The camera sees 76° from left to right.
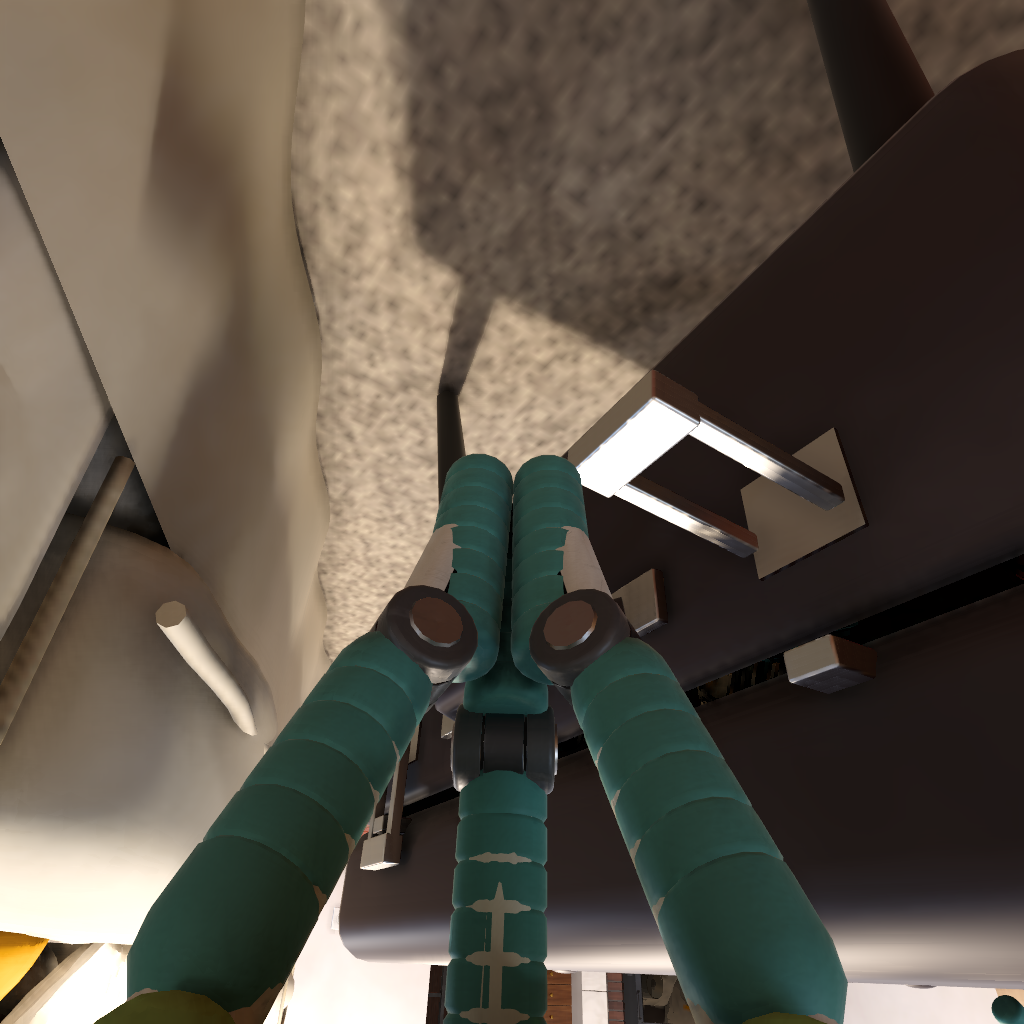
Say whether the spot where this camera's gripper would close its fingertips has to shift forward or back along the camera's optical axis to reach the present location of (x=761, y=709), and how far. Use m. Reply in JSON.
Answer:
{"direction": "forward", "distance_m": 0.046}

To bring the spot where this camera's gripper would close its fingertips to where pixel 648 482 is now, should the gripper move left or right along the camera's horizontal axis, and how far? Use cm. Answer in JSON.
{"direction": "right", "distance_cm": 3.6}

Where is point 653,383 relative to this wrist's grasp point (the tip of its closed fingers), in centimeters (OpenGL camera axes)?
(3.1, 3.1, -1.4)

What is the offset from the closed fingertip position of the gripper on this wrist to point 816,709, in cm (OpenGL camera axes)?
(7.5, -4.6, -3.1)

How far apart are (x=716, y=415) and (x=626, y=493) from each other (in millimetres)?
31

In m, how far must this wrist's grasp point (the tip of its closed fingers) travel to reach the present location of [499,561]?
0.021

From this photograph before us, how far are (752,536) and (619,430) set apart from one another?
61mm

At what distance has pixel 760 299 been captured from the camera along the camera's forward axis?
0.752ft

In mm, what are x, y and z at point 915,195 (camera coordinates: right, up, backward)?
(113, 89, -184)

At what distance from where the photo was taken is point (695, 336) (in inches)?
10.13

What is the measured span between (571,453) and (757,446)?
0.045m

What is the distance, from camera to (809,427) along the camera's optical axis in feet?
0.626

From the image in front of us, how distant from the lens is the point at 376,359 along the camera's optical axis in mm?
616

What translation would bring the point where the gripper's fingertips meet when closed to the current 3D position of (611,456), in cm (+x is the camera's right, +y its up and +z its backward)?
(2.4, 1.6, -2.7)

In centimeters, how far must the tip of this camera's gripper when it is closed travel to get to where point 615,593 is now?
12.0

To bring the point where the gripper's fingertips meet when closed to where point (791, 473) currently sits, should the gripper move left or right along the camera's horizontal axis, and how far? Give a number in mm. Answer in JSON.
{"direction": "right", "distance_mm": 67}

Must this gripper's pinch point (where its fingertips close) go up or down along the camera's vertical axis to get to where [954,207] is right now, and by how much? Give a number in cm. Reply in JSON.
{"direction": "up", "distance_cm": 8.2}

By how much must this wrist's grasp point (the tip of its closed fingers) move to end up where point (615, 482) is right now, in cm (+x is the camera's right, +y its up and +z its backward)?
(2.6, 1.0, -3.4)

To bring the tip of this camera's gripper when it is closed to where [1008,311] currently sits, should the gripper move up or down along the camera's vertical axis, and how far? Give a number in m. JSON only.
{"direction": "up", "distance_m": 0.048}

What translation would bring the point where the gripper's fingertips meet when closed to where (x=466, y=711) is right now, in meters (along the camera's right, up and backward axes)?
(-0.007, -0.030, 0.024)
